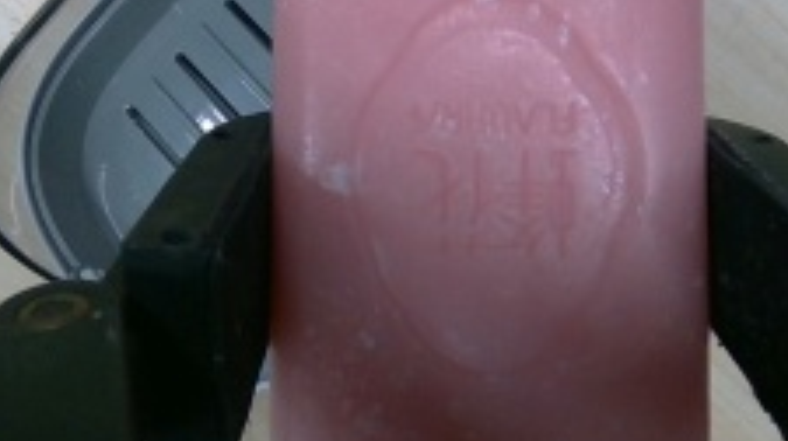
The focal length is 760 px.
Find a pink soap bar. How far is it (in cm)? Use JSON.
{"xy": [492, 103], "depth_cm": 8.4}
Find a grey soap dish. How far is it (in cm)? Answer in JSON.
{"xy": [134, 64], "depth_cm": 17.0}
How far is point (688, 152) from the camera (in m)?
0.086
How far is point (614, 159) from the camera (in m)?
0.084
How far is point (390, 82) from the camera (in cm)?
8.4
